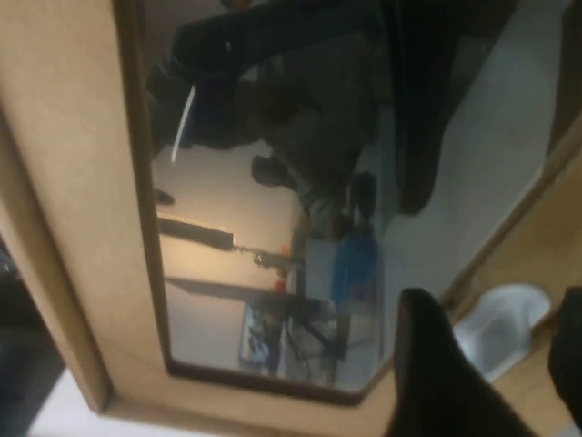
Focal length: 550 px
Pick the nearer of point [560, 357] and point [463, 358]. point [463, 358]
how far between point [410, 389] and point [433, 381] 0.5 centimeters
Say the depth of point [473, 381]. 6.4 centimeters
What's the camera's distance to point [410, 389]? 6.0 centimeters
